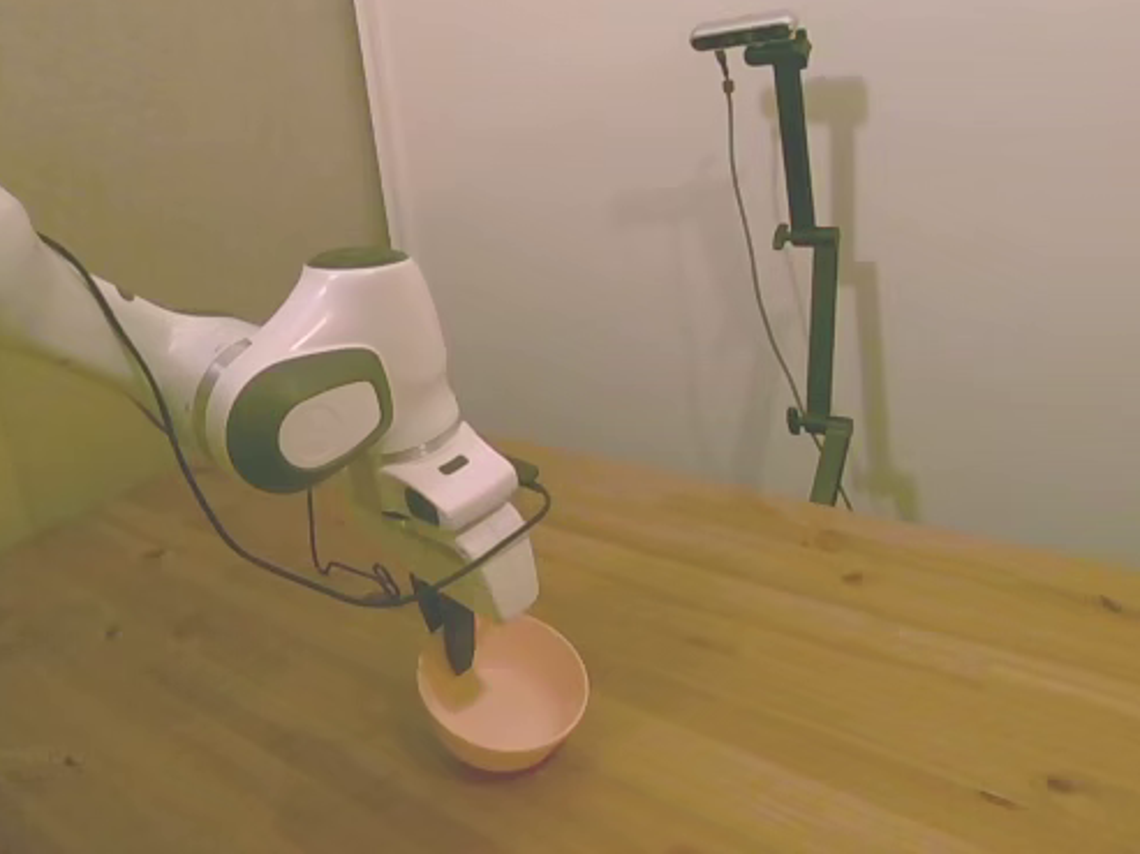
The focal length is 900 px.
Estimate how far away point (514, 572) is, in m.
0.60
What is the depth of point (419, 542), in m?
0.66
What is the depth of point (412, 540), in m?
0.67
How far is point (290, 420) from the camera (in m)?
0.53
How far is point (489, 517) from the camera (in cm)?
60.1
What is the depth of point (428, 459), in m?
0.61
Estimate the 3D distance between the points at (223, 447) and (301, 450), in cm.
4.7
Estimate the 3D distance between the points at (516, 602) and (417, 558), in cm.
9.6
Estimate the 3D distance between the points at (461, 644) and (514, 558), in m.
0.14
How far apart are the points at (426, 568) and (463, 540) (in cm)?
8.9
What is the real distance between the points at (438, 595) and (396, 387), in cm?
19.0
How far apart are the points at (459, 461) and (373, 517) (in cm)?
12.9
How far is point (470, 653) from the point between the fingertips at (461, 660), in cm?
1.4
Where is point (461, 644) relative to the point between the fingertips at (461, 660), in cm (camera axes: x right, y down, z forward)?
0.0, -2.0, -1.9
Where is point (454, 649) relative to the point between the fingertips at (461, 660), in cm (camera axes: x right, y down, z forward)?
-0.5, -1.8, -2.4
